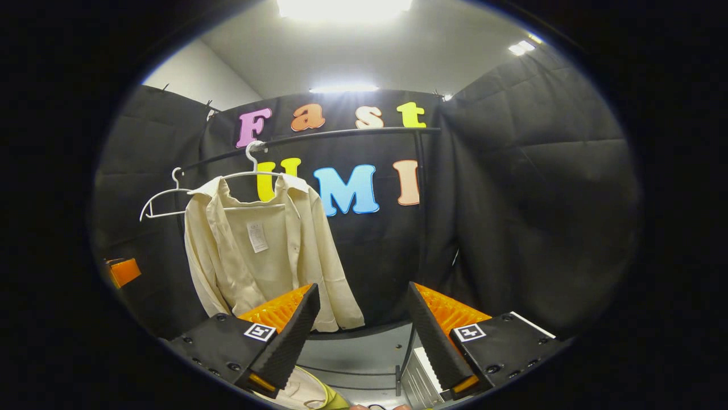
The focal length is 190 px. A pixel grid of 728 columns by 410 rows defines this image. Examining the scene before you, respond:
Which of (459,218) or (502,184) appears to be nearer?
(502,184)

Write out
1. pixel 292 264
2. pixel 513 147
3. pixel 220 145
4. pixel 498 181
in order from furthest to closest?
pixel 220 145
pixel 498 181
pixel 513 147
pixel 292 264

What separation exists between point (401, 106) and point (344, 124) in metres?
0.442

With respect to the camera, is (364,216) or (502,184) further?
(364,216)

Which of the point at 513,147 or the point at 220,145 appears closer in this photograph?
the point at 513,147

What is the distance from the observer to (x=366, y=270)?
3.472ft

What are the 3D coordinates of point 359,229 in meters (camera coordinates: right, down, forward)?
(-0.037, 0.127, 1.019)

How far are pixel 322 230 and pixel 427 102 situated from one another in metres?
1.296

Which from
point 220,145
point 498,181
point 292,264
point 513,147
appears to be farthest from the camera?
point 220,145

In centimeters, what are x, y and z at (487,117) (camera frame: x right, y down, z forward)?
(65.3, -55.6, 68.9)

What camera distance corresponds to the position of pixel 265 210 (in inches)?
16.86

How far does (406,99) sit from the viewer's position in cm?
107.6

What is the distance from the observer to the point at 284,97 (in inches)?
36.97

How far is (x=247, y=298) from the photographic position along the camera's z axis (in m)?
0.343

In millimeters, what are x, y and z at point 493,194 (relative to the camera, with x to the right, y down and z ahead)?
(630, -83, 732)

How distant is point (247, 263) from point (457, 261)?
1129 mm

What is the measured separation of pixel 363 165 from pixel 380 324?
130.7cm

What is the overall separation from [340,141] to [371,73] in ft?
5.896

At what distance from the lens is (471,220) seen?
2.893 ft

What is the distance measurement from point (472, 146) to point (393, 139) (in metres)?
0.485

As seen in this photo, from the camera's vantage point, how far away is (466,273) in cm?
89.3

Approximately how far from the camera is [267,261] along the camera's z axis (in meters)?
0.432

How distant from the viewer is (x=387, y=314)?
3.736ft
